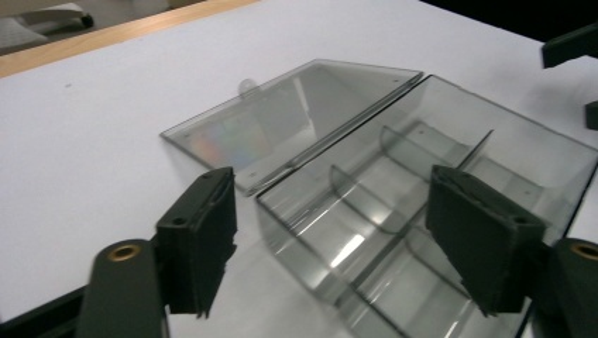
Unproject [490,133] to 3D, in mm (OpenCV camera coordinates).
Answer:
(143, -27, 229)

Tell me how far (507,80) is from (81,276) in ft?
1.34

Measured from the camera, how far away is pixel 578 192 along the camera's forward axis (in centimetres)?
17.3

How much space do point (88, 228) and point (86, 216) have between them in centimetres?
1.0

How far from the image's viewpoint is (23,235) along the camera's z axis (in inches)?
7.23

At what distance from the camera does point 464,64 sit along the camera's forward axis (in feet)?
1.13

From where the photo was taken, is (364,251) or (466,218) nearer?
(466,218)

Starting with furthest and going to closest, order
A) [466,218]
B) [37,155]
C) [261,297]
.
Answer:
[37,155] → [261,297] → [466,218]

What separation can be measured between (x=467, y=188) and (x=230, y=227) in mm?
68

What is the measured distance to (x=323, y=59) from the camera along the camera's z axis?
1.109 feet

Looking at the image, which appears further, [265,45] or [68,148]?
[265,45]

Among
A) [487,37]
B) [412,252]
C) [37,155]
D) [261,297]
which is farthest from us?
[487,37]

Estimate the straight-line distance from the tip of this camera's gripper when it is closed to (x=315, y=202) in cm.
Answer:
9.6

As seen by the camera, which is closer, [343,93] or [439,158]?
[439,158]

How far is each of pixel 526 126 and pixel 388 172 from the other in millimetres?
99

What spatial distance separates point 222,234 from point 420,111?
0.24 metres

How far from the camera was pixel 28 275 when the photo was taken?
0.17 metres

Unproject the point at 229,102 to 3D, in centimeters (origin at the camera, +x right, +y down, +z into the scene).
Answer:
(-6.3, -6.1, 27.6)

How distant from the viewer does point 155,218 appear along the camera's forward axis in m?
0.20

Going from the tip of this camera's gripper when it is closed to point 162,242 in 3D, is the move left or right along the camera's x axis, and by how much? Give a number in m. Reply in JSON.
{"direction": "left", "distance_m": 0.040}

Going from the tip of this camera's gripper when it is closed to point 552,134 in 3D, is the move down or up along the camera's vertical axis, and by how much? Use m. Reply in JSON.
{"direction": "up", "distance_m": 0.031}

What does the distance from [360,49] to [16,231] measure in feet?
1.14

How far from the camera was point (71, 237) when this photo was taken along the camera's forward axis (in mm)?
184

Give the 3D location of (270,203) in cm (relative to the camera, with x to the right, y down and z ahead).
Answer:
(-1.6, 1.8, 16.3)

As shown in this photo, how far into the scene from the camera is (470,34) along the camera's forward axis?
0.40 m

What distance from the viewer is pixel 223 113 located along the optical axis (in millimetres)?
269

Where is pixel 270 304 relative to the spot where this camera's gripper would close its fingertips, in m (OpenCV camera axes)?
(-0.025, 0.065, 0.050)
